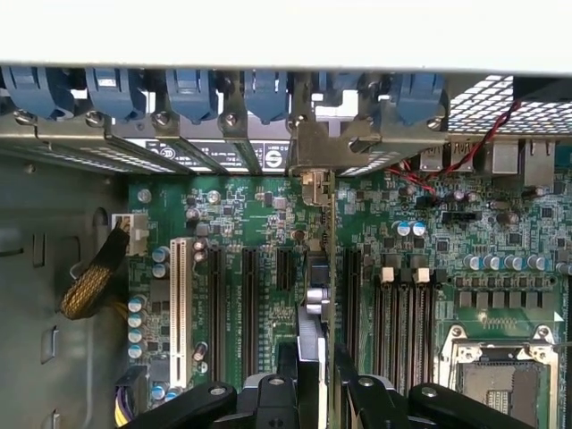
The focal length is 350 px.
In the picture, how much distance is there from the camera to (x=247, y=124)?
0.104m

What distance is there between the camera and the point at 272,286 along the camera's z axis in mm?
216

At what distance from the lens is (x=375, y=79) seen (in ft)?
0.329

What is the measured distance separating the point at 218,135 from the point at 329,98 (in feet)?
0.115

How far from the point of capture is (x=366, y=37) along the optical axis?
6.2cm

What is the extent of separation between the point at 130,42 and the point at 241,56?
0.77 inches

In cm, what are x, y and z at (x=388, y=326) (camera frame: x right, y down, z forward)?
(6.4, 6.7, 21.6)

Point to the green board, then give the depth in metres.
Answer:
(259,214), 0.215 metres

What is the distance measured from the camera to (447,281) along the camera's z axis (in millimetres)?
218

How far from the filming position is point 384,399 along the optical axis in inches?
3.42

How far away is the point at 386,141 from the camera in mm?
106

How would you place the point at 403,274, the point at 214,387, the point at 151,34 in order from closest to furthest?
the point at 151,34, the point at 214,387, the point at 403,274

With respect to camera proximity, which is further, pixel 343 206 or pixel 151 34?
pixel 343 206

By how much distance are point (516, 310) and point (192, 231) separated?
0.207 metres

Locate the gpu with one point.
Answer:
(319, 267)

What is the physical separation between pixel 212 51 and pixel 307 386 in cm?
9.6

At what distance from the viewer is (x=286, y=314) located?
0.711ft

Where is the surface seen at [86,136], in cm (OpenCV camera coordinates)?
(-5.9, -2.4, 10.4)

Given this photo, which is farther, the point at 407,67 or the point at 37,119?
the point at 37,119
